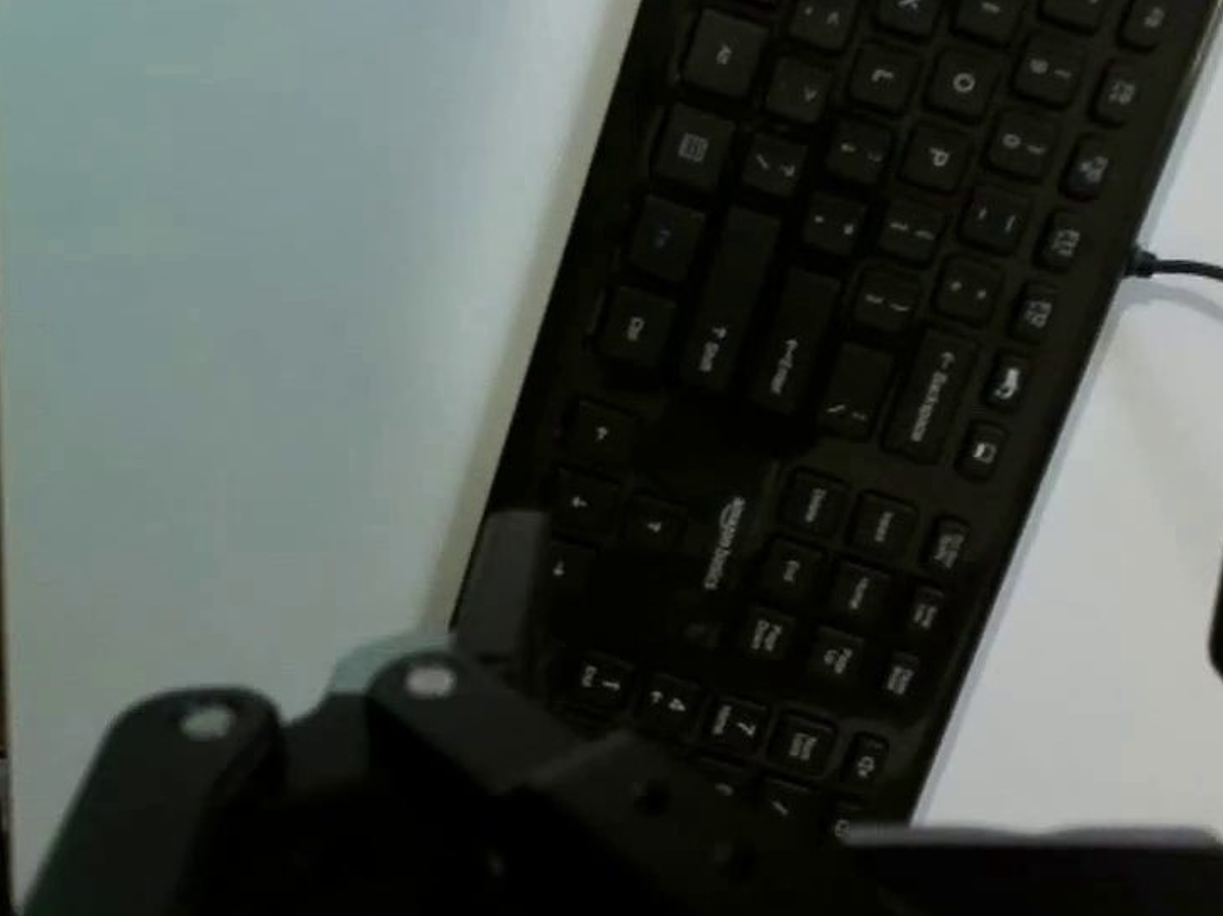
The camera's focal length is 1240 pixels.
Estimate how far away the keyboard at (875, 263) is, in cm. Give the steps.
True size ≈ 13.7 cm
Endpoints: (595, 157), (1092, 345)
Size in pixels = √((1092 − 595)² + (345 − 157)²) = 531 px
Depth = focal length × true size / size in pixels = 1240 × 13.7 / 531 = 32.0 cm
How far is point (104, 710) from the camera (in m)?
0.355
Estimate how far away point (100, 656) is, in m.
0.352
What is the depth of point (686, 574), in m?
0.331
